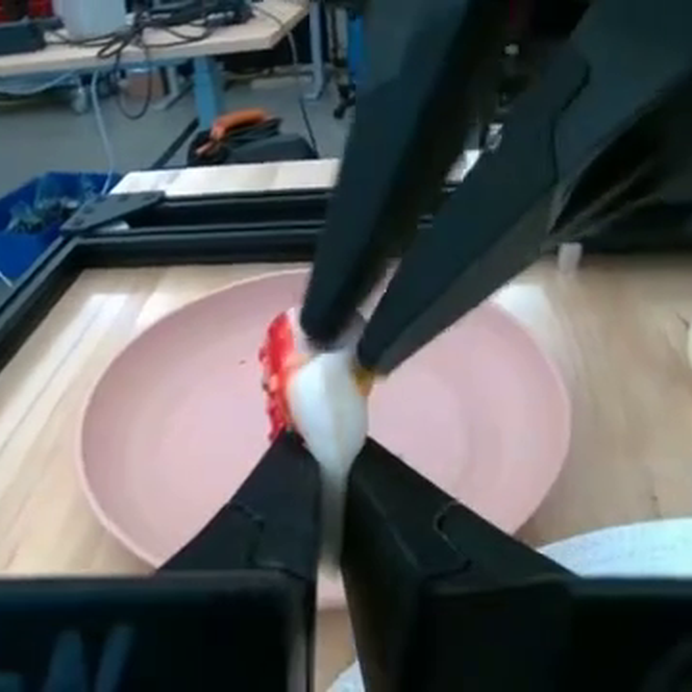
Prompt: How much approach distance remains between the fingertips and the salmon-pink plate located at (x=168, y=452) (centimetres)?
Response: 14.2 cm.

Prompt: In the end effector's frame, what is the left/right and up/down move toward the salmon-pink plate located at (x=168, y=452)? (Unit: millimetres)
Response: 54 mm left; 77 mm down.

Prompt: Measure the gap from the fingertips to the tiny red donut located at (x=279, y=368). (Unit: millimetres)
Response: 20 mm.

